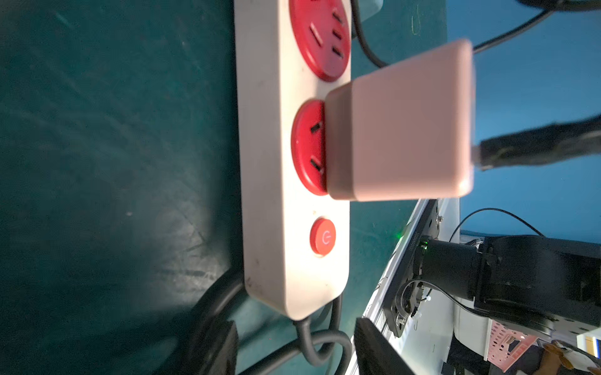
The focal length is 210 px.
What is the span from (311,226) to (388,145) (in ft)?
0.132

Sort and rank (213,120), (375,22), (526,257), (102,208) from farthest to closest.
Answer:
(526,257)
(375,22)
(213,120)
(102,208)

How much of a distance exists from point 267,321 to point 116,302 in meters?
0.074

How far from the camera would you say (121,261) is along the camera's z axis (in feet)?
0.236

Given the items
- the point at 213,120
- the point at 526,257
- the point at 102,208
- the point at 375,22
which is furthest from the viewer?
the point at 526,257

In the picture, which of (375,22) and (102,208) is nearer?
(102,208)

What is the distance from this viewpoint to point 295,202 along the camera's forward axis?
3.13 inches

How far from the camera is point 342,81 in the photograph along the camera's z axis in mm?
88

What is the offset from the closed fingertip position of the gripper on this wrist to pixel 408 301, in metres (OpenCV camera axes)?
(0.135, 0.066, 0.160)

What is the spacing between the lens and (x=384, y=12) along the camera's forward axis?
0.576 feet

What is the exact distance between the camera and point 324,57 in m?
0.078

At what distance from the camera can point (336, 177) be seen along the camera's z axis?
80 mm

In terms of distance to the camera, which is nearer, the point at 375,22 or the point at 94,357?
the point at 94,357

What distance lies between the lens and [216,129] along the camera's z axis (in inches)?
3.53

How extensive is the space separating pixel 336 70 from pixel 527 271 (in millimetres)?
270

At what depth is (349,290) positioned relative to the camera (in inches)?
7.17

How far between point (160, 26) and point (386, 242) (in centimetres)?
23.4

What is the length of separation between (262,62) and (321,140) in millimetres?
34

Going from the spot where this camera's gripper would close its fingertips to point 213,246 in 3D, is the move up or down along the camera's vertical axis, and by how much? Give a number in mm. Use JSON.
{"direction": "up", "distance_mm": 31}

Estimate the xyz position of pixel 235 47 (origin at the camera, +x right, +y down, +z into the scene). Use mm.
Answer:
(-27, -62, 92)

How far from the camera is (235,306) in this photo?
10.4cm

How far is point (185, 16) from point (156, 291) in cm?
9.7

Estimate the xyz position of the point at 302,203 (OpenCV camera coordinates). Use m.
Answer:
(0.002, 0.002, 0.082)

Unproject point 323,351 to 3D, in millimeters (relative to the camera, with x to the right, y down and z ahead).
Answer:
(17, 91, 134)

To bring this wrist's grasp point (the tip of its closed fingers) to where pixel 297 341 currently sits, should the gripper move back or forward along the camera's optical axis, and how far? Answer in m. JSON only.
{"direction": "forward", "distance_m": 0.021}

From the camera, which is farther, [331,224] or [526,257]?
[526,257]

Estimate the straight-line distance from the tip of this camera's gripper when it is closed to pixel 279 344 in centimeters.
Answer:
4.9
